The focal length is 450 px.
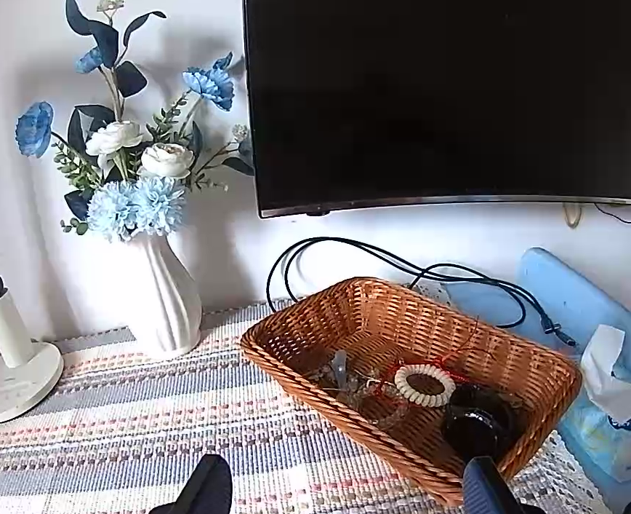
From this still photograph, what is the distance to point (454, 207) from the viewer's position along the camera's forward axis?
62.4 centimetres

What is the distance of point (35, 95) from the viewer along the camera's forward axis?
478mm

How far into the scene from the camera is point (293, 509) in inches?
12.38

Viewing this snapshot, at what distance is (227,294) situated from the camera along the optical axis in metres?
0.62

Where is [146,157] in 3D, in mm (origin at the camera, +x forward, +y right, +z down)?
(435, -174, -108)

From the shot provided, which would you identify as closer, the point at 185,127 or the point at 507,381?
the point at 507,381

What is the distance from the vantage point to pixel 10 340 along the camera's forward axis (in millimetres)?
499

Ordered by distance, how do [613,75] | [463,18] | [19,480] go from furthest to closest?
[613,75] → [463,18] → [19,480]

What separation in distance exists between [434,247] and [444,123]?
22.3 cm

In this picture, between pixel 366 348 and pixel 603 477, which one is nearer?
pixel 603 477

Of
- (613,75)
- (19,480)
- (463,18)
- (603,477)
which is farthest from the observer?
(613,75)

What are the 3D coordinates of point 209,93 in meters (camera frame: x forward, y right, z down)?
(0.437, -0.110, -0.173)

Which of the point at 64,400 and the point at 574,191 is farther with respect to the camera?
the point at 574,191

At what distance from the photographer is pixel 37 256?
55.6cm

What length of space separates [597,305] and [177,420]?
48.5 centimetres

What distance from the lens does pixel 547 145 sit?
1.600 feet

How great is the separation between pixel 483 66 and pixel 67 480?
1.994 ft

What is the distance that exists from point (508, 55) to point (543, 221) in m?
0.30

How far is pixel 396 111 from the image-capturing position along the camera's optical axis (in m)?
0.46

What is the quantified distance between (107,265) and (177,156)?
229mm

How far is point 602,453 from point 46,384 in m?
0.61

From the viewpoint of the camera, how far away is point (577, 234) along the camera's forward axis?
0.66 metres

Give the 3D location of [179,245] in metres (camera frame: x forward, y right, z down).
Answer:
(0.587, -0.182, -0.020)
